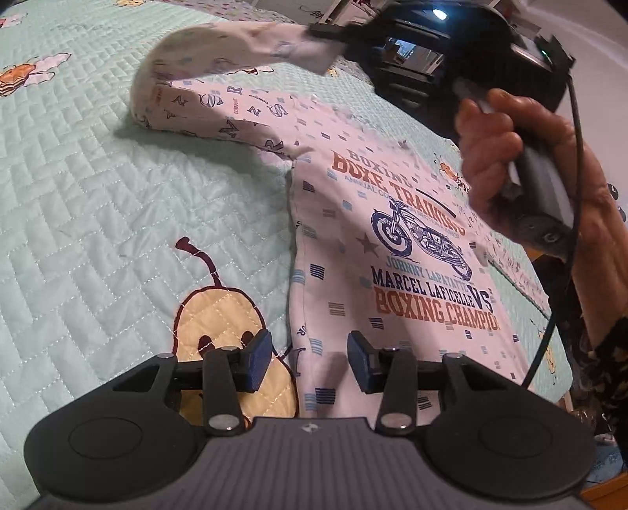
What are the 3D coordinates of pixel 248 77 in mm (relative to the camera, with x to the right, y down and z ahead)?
(-90, -277, 360)

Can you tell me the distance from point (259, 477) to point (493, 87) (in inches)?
8.80

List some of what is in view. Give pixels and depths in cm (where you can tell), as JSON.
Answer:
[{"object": "black cable", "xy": [579, 166]}, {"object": "shirt", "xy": [392, 243], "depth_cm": 28.2}, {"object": "quilt", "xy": [98, 176], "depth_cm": 15.0}]

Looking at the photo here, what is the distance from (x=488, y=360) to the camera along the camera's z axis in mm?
263

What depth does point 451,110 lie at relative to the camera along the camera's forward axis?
18.4 centimetres

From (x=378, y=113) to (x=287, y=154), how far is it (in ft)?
1.544

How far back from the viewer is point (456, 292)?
30.2 cm

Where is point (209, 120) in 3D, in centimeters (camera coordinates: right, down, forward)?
(-8.8, -12.9, 22.5)

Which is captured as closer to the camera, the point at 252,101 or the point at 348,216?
the point at 348,216

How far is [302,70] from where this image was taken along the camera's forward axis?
0.541 m

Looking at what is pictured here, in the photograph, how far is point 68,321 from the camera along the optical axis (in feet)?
0.333

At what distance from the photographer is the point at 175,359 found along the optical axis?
0.090 m

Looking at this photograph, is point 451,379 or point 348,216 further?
point 348,216

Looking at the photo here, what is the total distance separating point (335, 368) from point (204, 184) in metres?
0.155

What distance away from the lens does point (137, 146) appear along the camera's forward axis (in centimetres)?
18.2

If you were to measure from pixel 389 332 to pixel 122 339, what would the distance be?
17.6 centimetres

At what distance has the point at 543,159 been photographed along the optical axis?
4.44 inches

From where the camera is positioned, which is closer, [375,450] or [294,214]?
[375,450]
